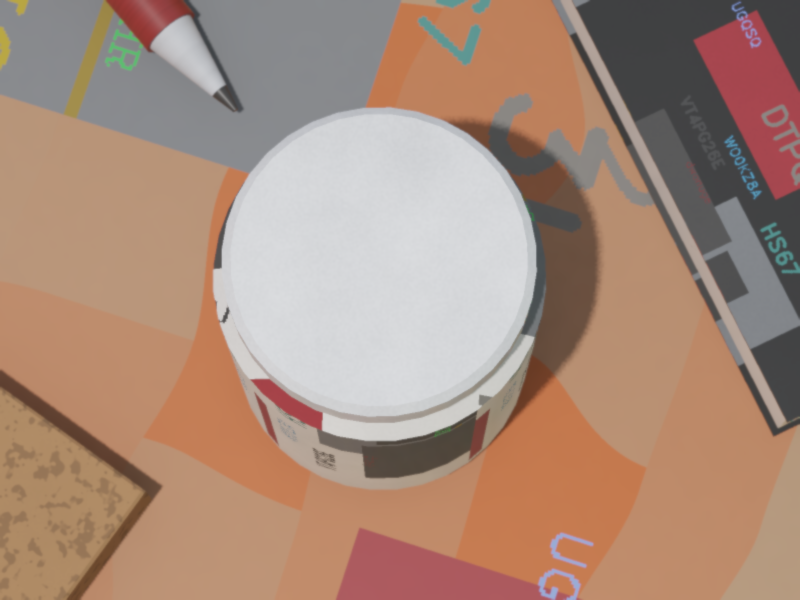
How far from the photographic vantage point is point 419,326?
2.126 feet

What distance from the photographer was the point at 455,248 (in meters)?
0.651

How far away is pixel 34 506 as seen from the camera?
0.744 m

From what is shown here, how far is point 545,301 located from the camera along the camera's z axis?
2.543 feet

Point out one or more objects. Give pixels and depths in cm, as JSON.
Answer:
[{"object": "jar", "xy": [380, 296], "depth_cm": 64.9}]

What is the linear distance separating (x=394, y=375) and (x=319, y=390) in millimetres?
17

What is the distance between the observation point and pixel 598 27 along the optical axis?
759mm

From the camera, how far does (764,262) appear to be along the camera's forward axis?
2.454 ft

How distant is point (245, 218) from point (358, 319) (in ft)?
0.110

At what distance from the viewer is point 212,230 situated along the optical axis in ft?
2.554

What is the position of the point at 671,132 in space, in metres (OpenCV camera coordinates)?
(0.069, -0.043, 0.754)

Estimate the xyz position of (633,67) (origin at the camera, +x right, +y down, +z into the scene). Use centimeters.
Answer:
(6.0, -5.9, 75.7)

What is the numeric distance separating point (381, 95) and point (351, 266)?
14.3 cm

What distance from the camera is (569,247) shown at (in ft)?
2.551

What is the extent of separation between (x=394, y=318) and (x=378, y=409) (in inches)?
0.80
